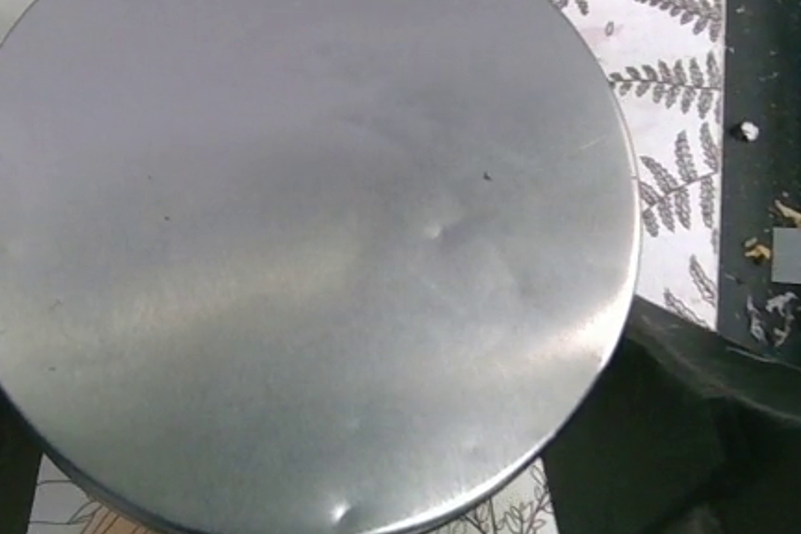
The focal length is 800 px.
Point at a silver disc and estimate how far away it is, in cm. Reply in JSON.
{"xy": [295, 201], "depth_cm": 9.1}
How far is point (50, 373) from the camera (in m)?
0.084
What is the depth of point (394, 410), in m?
0.084
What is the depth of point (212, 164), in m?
0.093
